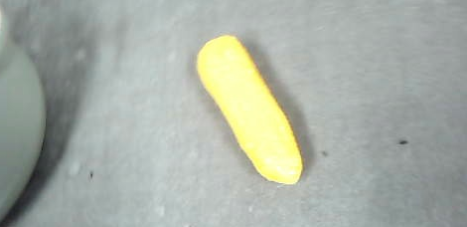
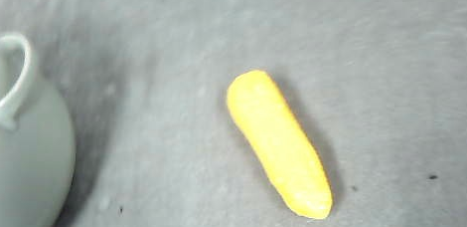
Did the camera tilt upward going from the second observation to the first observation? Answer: no
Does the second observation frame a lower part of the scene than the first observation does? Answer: no
